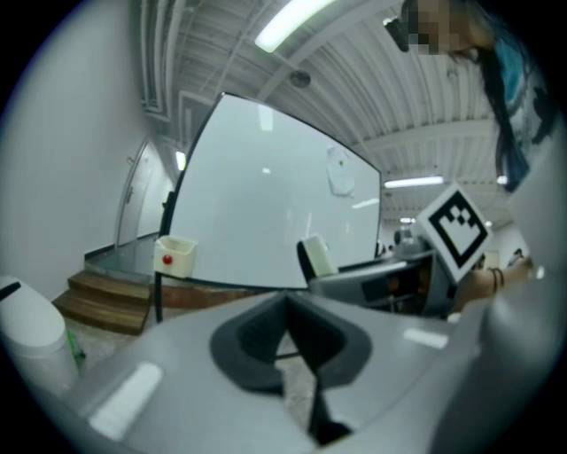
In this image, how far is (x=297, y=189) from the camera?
61.4 centimetres

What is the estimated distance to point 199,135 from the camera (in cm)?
45.2

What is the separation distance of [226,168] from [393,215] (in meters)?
5.310

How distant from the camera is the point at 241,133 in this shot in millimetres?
519

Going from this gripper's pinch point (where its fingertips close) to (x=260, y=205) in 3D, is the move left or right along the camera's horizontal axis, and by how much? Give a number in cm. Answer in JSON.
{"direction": "left", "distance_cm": 10.9}

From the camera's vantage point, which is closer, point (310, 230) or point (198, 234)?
point (198, 234)

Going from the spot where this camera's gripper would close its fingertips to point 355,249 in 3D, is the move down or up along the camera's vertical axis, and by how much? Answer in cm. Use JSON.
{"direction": "down", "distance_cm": 8.7}

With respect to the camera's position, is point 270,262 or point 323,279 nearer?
point 323,279

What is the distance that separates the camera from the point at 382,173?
2.536 metres

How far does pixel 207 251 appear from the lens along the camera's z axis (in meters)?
0.470

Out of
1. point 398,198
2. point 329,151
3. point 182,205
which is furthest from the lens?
point 398,198

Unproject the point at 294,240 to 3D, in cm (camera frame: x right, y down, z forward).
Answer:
(4.3, 6.3, 60.4)

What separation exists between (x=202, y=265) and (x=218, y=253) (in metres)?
0.081

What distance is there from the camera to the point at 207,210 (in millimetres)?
473

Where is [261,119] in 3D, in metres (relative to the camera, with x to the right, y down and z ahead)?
(-0.116, -0.537, 0.554)

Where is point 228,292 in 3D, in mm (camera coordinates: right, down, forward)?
(-737, 845, 1552)

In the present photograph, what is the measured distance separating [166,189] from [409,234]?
5.183m

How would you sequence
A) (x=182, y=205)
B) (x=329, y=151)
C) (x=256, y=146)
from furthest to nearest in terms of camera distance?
(x=329, y=151), (x=256, y=146), (x=182, y=205)

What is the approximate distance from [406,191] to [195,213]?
4.364 m

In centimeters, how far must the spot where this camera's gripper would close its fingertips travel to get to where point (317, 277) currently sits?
4.3

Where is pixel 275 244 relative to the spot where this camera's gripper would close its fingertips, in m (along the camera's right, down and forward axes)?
(-0.047, 0.022, 0.461)

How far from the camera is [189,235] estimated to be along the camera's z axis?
445mm

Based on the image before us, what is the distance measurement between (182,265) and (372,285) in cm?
48.7

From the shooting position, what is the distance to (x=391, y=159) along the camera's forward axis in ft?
6.635

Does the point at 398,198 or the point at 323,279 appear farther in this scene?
the point at 398,198

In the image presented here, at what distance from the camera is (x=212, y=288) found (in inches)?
58.46

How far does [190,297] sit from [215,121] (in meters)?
1.744
